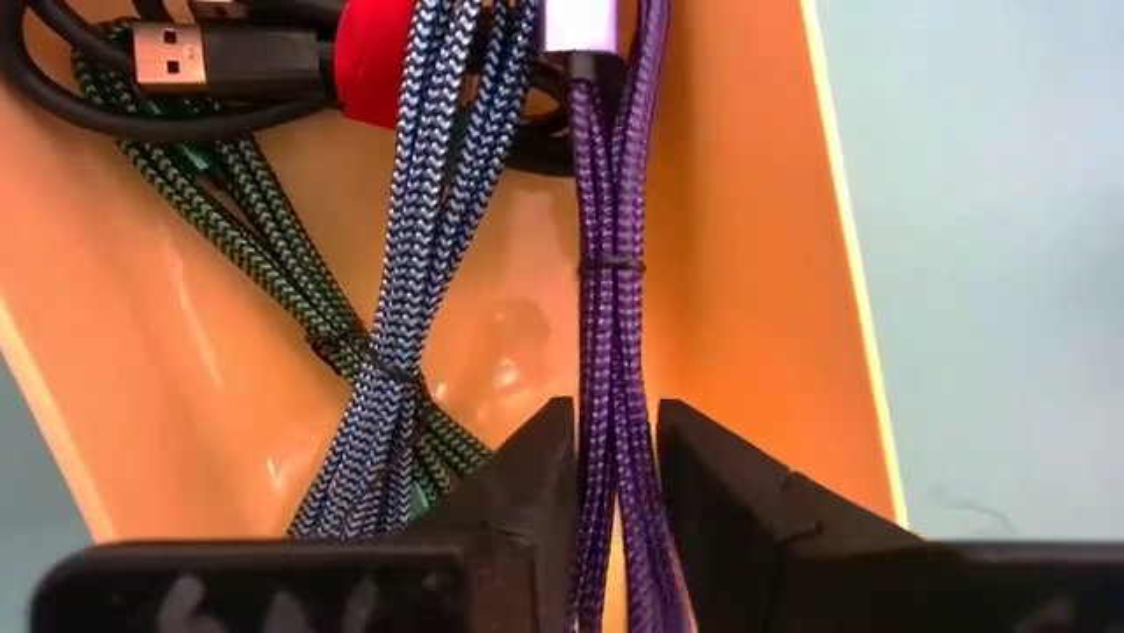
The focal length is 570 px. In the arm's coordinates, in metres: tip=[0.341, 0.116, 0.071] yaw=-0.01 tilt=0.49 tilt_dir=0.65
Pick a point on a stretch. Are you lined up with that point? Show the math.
Stretch: at (613, 396)
Where the gripper would land: (520, 376)
Gap right in the image ≈ -0.006 m, ignoring height (the point only appears right of the landing spot because of the viewpoint)
Gap up in the image ≈ 0.006 m, ignoring height (the point only appears below the landing spot because of the viewpoint)
Image right, in the arm's axes = (cos(yaw), sin(yaw)) = (cos(-0.01), sin(-0.01)) = (1.000, -0.010)
Image up, in the arm's axes = (-sin(yaw), cos(yaw)) = (0.010, 1.000)
Move = gap right · image right + gap up · image up = -0.006 · (1.000, -0.010) + 0.006 · (0.010, 1.000) = (-0.006, 0.006) m
Target = tip + move = (0.341, 0.116) + (-0.006, 0.006) = (0.335, 0.122) m
Length of the move = √((-0.006)² + 0.006²) = 0.008 m
Lined up (within 0.02 m)? 0.008 < 0.02, so yes
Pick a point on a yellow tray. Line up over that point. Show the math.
Yellow tray: at (756, 210)
Where the gripper would land: (520, 376)
Gap right in the image ≈ 0.035 m
Gap up in the image ≈ 0.042 m
Image right, in the arm's axes = (cos(yaw), sin(yaw)) = (cos(-0.01), sin(-0.01)) = (1.000, -0.010)
Image up, in the arm's axes = (-sin(yaw), cos(yaw)) = (0.010, 1.000)
Move = gap right · image right + gap up · image up = 0.035 · (1.000, -0.010) + 0.042 · (0.010, 1.000) = (0.035, 0.042) m
Target = tip + move = (0.341, 0.116) + (0.035, 0.042) = (0.376, 0.158) m
Length of the move = √(0.035² + 0.042²) = 0.055 m
Lined up to begin with (within 0.02 m)? 0.055 ≥ 0.02, so no
